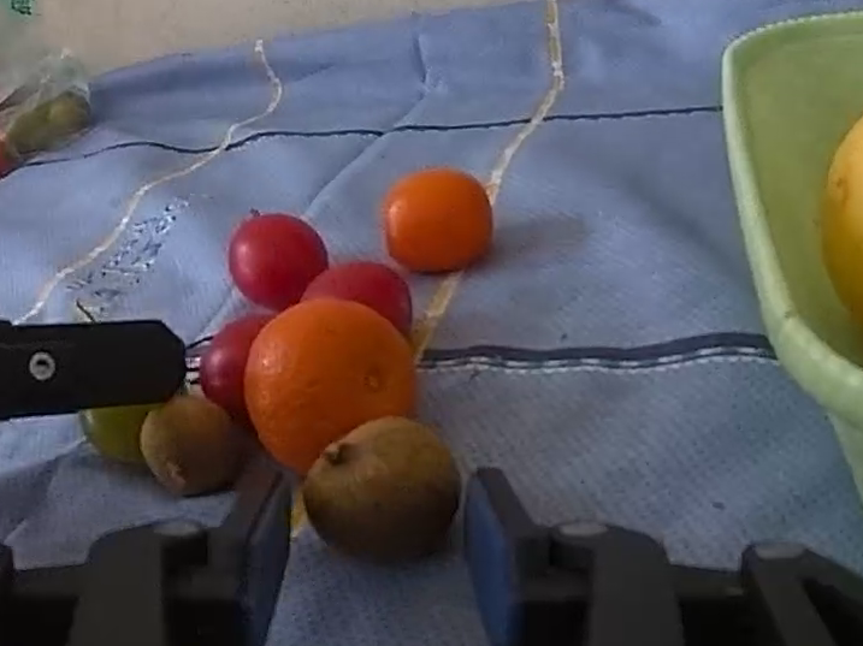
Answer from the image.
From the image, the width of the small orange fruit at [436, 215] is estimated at 0.032 m.
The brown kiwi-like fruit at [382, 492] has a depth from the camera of 0.138 m.
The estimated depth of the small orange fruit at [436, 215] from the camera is 0.255 m.
